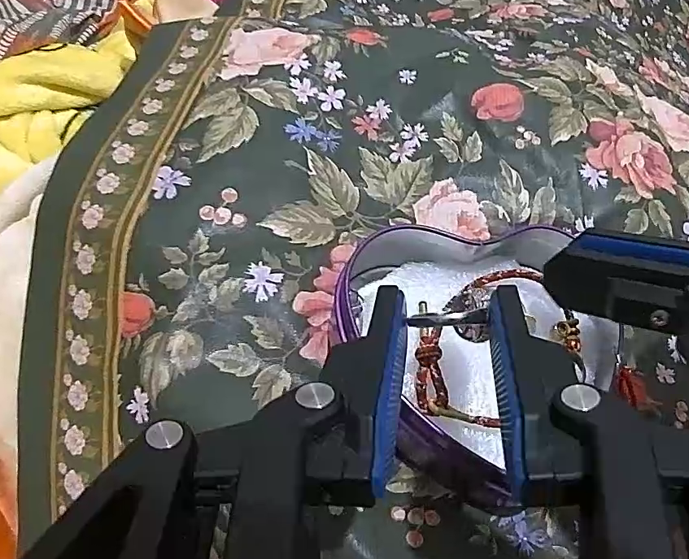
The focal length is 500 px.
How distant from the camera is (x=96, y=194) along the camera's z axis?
0.651 feet

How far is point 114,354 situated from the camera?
6.95 inches

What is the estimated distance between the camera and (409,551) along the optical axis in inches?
5.52

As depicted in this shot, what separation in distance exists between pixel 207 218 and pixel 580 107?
19.8cm

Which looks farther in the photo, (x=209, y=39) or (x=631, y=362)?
(x=209, y=39)

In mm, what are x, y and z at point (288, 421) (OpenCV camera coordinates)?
(-10, 24, 80)

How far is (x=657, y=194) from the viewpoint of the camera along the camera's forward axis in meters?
0.212

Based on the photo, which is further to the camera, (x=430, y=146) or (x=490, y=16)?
(x=490, y=16)

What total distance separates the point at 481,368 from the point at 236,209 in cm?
11.1

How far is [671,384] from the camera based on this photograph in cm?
18.8

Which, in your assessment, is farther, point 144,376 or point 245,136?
point 245,136

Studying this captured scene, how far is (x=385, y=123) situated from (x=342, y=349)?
0.162 m

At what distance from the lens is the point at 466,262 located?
0.584ft

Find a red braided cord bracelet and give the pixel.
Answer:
[433,369]

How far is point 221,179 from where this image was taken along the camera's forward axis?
20.3 cm

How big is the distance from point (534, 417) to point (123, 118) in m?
0.231

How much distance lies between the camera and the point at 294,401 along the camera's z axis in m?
0.085

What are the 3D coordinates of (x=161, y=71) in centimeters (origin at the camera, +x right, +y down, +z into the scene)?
(-10.8, -11.0, 25.3)
